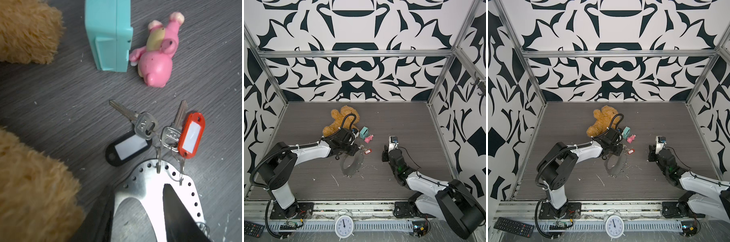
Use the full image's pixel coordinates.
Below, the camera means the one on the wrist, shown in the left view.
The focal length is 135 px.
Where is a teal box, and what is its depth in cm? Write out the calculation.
Pixel: (108, 35)
Edge pixels: (87, 36), (132, 36)
Size in pixels = 132 - 87 = 45 px
Actual size ~ 2.9 cm
Distance from the camera = focal length * actual size / size in pixels = 135 * 2.9 / 45 = 8.7 cm
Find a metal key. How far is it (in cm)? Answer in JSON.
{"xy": [171, 134], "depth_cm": 14.4}
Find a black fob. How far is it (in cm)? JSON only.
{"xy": [128, 147], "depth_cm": 13.2}
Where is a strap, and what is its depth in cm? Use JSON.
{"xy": [150, 178], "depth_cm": 13.3}
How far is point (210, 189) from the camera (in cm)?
14.6
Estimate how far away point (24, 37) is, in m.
0.099
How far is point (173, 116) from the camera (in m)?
0.148
